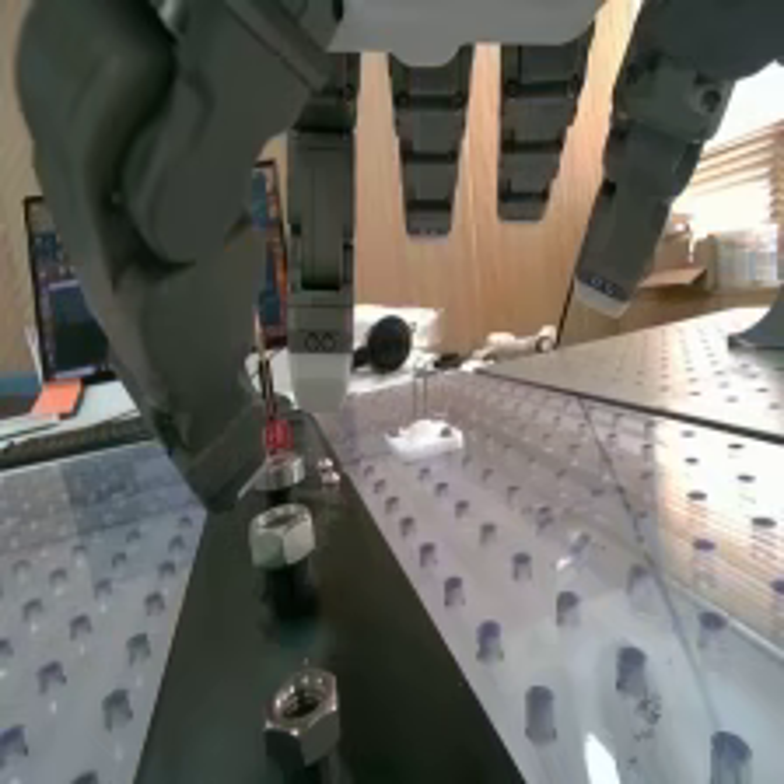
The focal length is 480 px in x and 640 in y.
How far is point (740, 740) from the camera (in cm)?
9.1
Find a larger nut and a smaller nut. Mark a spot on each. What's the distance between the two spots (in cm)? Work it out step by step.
Larger nut: at (302, 726), depth ≈ 8.0 cm
Smaller nut: at (285, 533), depth ≈ 14.3 cm
Difference in the image plane ≈ 2.0 cm
Depth difference = 14.3 - 8.0 = 6.3 cm
Total distance = √(difference in the image plane² + depth difference²) = √(2.0² + 6.3²) = 6.6 cm
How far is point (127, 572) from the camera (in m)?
0.204
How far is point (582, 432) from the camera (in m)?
0.270
